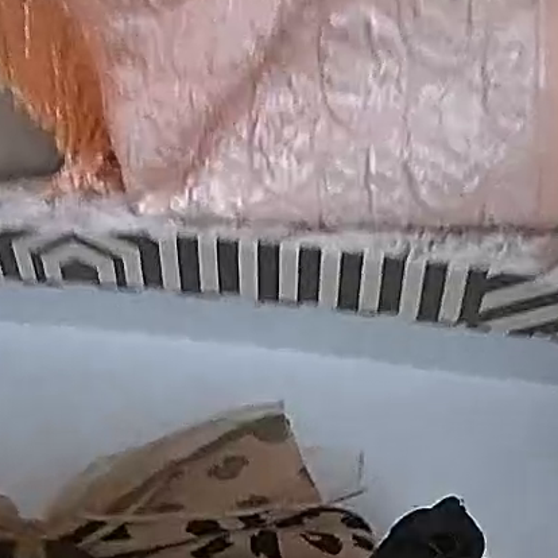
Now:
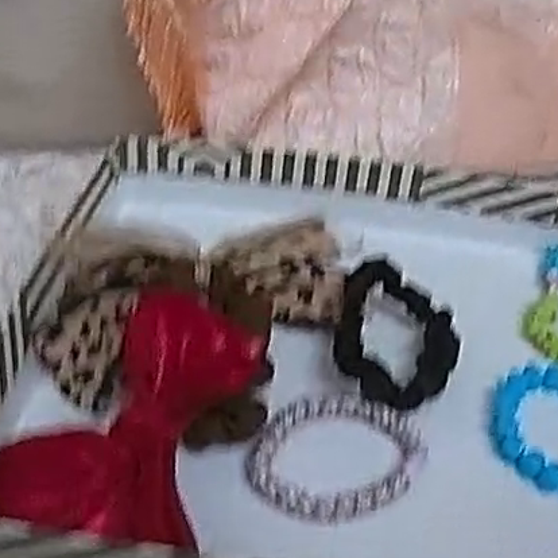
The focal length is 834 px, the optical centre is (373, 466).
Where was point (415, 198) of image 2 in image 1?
[472, 322]
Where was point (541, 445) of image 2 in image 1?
out of view
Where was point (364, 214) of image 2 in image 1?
[376, 355]
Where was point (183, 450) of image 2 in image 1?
out of view
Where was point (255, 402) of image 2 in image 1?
out of view
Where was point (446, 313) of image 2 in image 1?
out of view
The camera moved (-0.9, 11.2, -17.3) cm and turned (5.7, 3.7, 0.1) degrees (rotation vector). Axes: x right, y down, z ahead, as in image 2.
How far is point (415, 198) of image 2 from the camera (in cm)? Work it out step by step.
Match in image 1: (472, 322)
Lens distortion: too large to triangulate
Estimated depth ≈ 38.2 cm
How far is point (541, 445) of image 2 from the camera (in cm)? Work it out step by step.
Match in image 1: out of view, so can't triangulate
Estimated depth ≈ 31.4 cm
